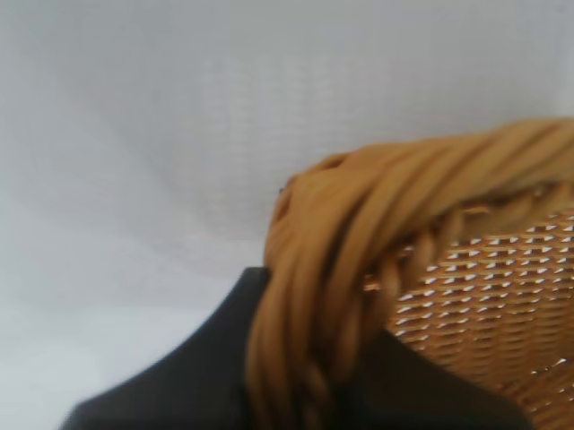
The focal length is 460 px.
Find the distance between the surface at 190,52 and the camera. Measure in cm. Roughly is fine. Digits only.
19
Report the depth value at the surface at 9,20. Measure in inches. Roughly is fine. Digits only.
7
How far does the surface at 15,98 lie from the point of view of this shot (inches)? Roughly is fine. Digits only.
7
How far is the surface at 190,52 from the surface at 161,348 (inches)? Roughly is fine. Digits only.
6
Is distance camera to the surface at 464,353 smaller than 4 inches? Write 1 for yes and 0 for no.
0
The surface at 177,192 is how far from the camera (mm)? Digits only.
213
